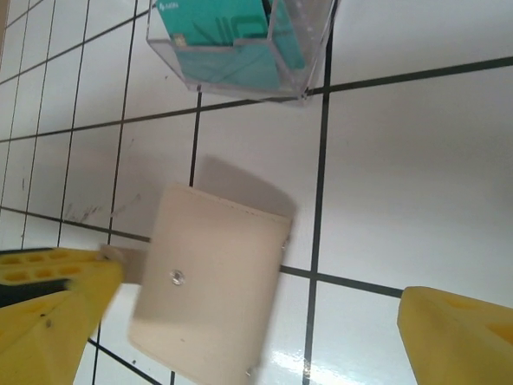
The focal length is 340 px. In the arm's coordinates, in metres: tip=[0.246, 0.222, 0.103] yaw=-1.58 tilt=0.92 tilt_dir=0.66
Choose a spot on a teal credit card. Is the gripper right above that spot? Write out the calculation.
Teal credit card: at (218, 8)
Going straight down, the gripper lands at: (365, 282)
Offset right in the image: about -0.044 m
Offset up in the image: about 0.142 m
Image right, in the arm's axes = (cos(yaw), sin(yaw)) = (cos(-1.58), sin(-1.58)) = (-0.009, -1.000)
Image up, in the arm's axes = (-sin(yaw), cos(yaw)) = (1.000, -0.009)
Move = offset right * image right + offset up * image up = -0.044 * (-0.009, -1.000) + 0.142 * (1.000, -0.009) = (0.142, 0.043) m
Goal = tip + move = (0.246, 0.222) + (0.142, 0.043) = (0.388, 0.265) m
Distance to move = sqrt(0.142^2 + 0.043^2) = 0.148 m
Lined up (within 0.02 m)? 0.148 >= 0.02, so no
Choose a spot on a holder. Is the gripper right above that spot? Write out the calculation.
Holder: at (210, 290)
Going straight down, the gripper lands at: (365, 282)
Offset right in the image: about -0.081 m
Offset up in the image: about -0.006 m
Image right, in the arm's axes = (cos(yaw), sin(yaw)) = (cos(-1.58), sin(-1.58)) = (-0.009, -1.000)
Image up, in the arm's axes = (-sin(yaw), cos(yaw)) = (1.000, -0.009)
Move = offset right * image right + offset up * image up = -0.081 * (-0.009, -1.000) + (-0.006) * (1.000, -0.009) = (-0.005, 0.081) m
Goal = tip + move = (0.246, 0.222) + (-0.005, 0.081) = (0.241, 0.303) m
Distance to move = sqrt((-0.005)^2 + 0.081^2) = 0.081 m
Lined up (within 0.02 m)? 0.081 >= 0.02, so no
